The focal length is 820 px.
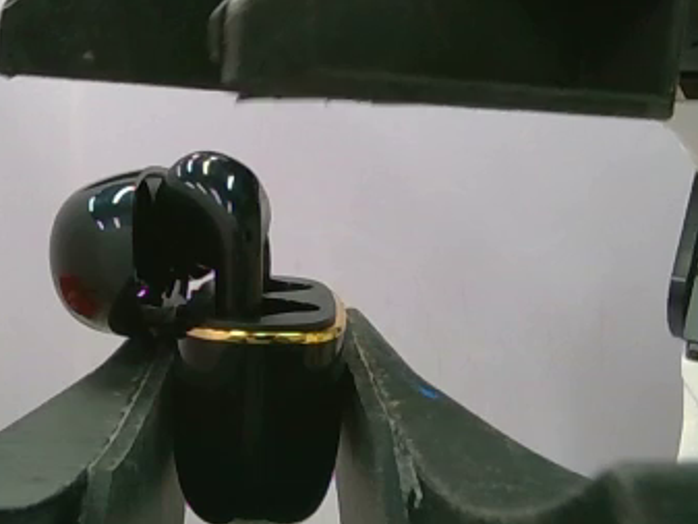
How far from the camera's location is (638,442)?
29.52 inches

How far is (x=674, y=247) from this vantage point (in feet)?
2.33

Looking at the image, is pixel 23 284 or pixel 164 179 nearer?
pixel 164 179

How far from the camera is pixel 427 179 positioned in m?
0.74

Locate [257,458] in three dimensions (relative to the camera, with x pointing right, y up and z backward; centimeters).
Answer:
(-1.3, -2.7, -11.1)

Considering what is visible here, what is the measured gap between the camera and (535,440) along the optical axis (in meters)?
0.77

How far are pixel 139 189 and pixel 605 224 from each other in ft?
2.17

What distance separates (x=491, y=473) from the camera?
0.252ft

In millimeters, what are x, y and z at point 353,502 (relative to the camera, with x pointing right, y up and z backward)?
(0, -29, -100)

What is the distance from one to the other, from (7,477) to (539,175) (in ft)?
2.25

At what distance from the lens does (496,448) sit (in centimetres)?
8.5

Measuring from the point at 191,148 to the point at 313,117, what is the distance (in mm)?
127

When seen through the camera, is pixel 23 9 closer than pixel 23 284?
Yes

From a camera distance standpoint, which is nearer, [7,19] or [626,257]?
[7,19]

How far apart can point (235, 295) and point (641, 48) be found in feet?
0.27

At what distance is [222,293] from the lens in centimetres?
11.3

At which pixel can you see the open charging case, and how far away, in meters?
(262, 433), 0.110 meters

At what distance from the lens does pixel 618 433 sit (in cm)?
75.2
